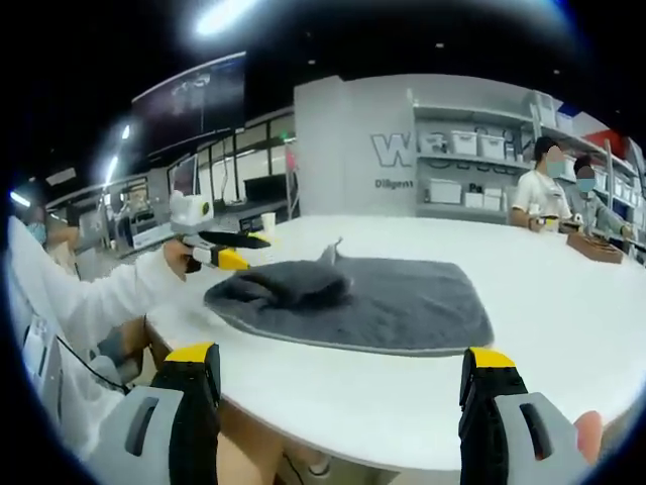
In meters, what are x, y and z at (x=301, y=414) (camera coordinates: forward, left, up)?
(0.173, 0.034, -0.169)

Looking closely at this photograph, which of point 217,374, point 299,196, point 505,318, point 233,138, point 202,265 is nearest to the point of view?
point 217,374

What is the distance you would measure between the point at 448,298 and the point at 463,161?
8.875ft

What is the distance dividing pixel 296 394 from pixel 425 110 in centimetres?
258.7

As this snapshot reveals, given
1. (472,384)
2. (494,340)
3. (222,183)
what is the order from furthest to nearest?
(222,183) > (494,340) > (472,384)

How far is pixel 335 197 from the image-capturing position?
9.698 feet

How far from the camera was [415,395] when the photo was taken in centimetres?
18.4

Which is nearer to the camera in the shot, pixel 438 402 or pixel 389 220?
pixel 438 402

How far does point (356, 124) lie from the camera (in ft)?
8.517

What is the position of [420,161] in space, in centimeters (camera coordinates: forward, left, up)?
(245.3, -113.0, 119.5)

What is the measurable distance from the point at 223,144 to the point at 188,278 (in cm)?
472.1

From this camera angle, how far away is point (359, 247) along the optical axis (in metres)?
0.688

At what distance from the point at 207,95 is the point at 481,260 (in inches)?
42.75

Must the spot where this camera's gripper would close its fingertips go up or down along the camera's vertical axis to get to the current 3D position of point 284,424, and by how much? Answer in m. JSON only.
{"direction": "down", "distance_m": 0.119}

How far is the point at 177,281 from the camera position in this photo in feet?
1.616

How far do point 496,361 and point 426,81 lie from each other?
10.884 feet

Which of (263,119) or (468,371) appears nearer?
(468,371)

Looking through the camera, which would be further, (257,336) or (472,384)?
(257,336)

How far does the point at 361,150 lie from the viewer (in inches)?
106.12

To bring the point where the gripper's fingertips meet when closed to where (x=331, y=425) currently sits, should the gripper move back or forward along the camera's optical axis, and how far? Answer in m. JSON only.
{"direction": "forward", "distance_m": 0.032}

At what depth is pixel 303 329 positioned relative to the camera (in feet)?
1.007

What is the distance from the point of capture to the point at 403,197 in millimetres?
2710

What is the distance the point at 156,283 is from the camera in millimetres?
478

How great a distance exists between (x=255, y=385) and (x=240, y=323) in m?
0.137

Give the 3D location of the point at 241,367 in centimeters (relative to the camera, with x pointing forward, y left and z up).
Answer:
(23.6, 12.3, -15.3)

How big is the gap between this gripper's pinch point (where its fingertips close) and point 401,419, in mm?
129

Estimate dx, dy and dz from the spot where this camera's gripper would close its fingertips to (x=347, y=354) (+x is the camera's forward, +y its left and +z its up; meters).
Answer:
(0.134, -0.007, -0.080)
